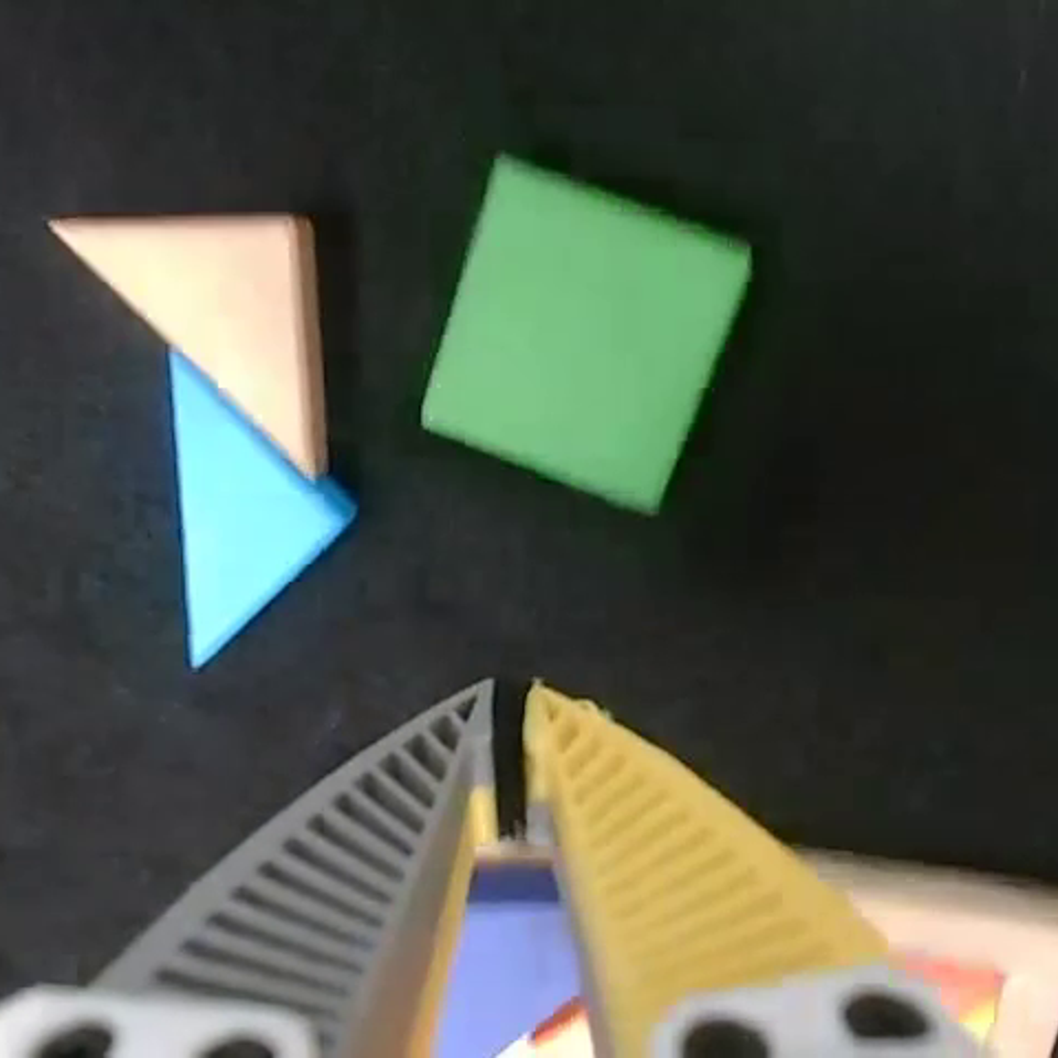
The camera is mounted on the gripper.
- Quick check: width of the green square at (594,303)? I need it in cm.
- 3.1 cm.
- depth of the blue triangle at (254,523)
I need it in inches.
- 5.1 in.
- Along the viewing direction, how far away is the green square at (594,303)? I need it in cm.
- 11.4 cm.
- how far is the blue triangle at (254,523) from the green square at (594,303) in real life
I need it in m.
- 0.053 m.
